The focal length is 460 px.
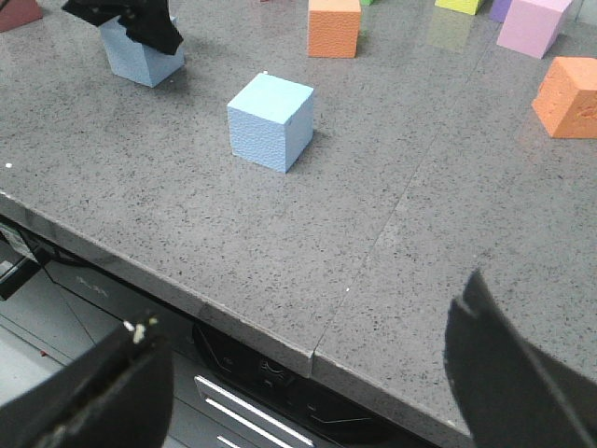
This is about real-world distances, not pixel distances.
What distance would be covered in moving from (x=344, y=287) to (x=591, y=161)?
0.296 m

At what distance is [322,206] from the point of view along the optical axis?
1.349ft

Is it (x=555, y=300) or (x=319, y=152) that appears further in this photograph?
(x=319, y=152)

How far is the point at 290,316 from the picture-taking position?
13.30 inches

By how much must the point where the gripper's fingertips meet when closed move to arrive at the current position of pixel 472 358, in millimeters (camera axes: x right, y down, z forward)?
(35, -1, -18)

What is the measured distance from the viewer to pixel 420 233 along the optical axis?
0.393 metres

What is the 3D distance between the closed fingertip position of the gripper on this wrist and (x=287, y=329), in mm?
221

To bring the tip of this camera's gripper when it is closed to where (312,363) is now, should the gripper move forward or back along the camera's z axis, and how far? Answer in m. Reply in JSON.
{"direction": "forward", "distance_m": 0.210}

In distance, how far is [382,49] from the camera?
598 millimetres

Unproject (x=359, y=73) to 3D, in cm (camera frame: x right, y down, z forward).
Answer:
(7.7, -16.9, 55.8)

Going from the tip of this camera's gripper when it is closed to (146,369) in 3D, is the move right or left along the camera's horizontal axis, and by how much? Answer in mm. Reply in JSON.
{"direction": "left", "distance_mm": 35}

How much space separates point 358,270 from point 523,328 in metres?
0.125

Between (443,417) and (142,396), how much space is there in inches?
9.81

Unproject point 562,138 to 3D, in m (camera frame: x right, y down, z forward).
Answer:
(0.276, -0.077, 0.481)

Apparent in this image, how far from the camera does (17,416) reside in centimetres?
7.1

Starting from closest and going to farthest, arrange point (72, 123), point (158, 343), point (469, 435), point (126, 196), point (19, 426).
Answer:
point (19, 426) < point (158, 343) < point (469, 435) < point (126, 196) < point (72, 123)

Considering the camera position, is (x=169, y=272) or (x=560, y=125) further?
(x=560, y=125)

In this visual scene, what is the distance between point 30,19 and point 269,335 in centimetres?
56.8

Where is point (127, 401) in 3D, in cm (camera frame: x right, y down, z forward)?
(-3.3, 3.7, 9.2)

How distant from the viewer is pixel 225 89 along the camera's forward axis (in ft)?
1.742

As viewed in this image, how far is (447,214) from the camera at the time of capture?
16.06 inches

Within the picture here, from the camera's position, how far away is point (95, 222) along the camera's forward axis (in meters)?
0.395

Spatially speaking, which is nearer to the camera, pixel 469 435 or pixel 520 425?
pixel 520 425

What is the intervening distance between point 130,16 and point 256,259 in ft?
0.932

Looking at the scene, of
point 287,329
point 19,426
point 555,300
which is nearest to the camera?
point 19,426

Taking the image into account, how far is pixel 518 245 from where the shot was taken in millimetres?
387

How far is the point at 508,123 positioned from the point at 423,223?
0.605 feet
